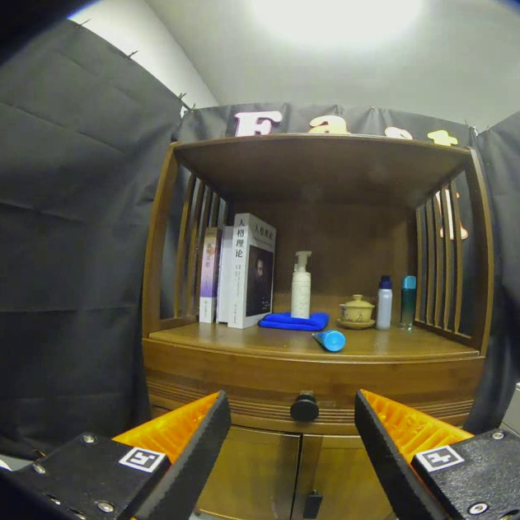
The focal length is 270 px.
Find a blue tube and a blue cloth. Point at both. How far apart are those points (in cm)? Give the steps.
Blue tube: at (330, 339), depth ~ 38.2 cm
Blue cloth: at (278, 320), depth ~ 57.5 cm
Gap across the image ~ 8.2 cm
Depth gap = 57.5 - 38.2 = 19.3 cm
Straight-line distance = sqrt(gap across the image**2 + depth gap**2) = sqrt(8.2**2 + 19.3**2) = 21.0 cm
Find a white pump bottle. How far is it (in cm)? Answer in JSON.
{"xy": [301, 277], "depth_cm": 62.0}
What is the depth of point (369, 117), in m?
1.20
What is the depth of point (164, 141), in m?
1.10
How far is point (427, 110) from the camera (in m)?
1.48
